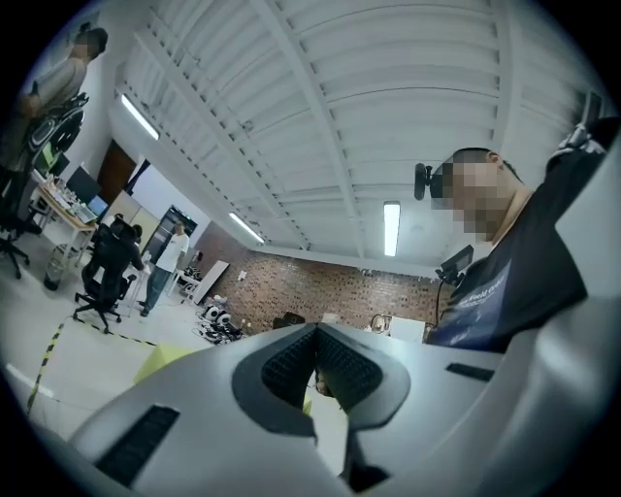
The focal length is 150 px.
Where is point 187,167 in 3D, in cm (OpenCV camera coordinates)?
(-284.3, -186.7, 242.6)

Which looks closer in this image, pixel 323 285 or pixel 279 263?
pixel 323 285

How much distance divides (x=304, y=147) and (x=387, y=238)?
169.3 cm

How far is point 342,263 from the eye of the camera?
3.347 meters

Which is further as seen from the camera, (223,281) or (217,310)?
(223,281)

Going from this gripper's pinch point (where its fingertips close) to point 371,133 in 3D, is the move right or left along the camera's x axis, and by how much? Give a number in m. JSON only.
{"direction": "right", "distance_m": 0.588}

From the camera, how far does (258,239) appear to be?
12.360ft

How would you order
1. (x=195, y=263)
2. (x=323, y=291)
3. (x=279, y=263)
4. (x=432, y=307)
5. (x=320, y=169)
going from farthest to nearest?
(x=195, y=263) → (x=279, y=263) → (x=323, y=291) → (x=432, y=307) → (x=320, y=169)

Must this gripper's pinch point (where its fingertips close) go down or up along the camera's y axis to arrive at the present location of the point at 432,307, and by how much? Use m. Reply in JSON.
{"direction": "down", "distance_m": 0.994}

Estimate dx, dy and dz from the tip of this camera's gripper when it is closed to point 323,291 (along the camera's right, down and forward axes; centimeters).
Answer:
(19.8, 86.8, 307.5)

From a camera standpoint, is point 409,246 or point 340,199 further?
point 409,246

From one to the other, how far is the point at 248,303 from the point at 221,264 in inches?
93.36

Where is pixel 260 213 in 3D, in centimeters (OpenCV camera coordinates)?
(-133.1, -92.4, 345.1)

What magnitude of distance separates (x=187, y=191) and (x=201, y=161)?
3.435 feet

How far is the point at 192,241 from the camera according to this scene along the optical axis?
7.248 m

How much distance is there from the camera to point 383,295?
265.8cm

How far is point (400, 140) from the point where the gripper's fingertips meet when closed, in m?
1.831

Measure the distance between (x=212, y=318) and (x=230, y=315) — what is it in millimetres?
490

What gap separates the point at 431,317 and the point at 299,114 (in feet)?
11.943

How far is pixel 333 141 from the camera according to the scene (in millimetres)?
1309

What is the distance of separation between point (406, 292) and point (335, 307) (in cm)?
144.1

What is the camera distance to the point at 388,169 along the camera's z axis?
1.530m

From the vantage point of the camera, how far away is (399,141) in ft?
3.912

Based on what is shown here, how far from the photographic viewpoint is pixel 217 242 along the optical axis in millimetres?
6299

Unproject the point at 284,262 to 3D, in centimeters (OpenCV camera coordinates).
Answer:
(-83.0, 34.5, 406.2)

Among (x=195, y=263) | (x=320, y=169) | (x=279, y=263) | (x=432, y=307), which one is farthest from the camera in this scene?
(x=195, y=263)

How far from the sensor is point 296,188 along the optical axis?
236.4 centimetres
